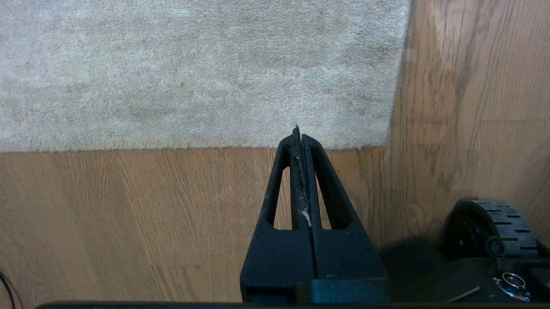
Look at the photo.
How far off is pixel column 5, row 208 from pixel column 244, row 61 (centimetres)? roughly 61.6 centimetres
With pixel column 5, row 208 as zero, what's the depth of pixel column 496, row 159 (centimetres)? roughly -10.9 centimetres
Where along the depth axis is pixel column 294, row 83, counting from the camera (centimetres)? roughly 43.1 centimetres
